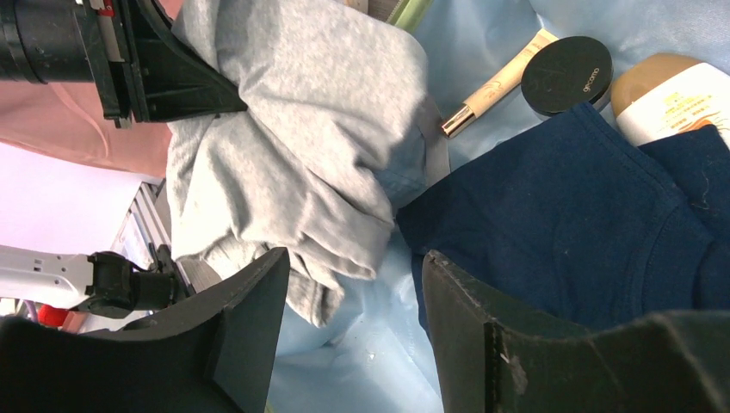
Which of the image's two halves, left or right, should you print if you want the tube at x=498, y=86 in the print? right
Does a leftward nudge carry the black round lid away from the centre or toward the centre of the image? toward the centre
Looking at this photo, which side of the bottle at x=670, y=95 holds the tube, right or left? left
